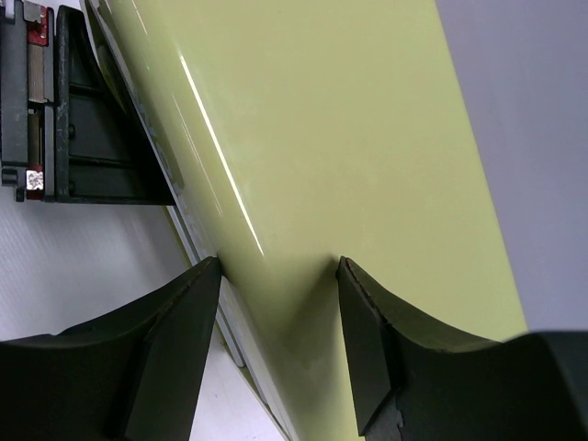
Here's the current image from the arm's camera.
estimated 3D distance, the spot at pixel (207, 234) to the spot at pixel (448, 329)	9.9 cm.
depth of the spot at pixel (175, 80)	12.6 cm.
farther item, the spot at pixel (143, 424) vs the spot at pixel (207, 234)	The spot at pixel (207, 234).
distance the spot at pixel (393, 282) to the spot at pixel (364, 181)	4.8 cm.
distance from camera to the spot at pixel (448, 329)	7.9 cm.
